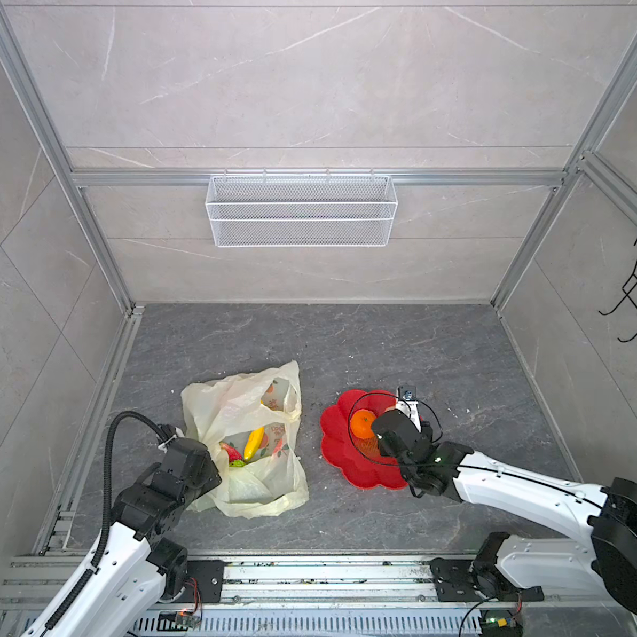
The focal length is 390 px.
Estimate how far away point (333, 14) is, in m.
0.701
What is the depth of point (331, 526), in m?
0.821
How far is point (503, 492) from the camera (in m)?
0.528
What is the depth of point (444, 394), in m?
1.027
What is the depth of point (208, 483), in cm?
72.4
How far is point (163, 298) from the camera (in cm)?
124.6
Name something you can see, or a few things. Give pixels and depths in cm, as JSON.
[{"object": "red fake fruit", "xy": [233, 455], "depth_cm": 89.2}, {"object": "white wire mesh basket", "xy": [240, 216], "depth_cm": 95.2}]
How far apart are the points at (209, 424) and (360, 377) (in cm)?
43.8
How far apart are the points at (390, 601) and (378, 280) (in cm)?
82.7
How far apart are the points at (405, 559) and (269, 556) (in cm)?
27.6
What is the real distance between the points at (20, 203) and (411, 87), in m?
0.835
